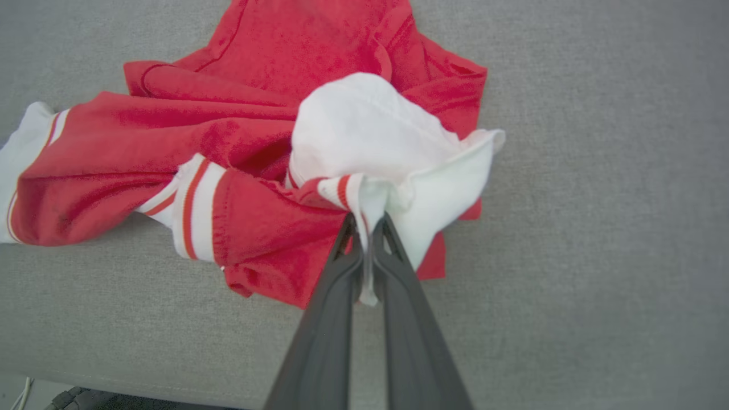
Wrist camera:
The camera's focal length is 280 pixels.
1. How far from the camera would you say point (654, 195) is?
The camera is 6.1 inches from point (654, 195).
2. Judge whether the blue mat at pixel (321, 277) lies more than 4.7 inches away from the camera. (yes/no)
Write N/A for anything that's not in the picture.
N/A
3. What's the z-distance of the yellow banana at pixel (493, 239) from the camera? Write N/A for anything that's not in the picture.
N/A
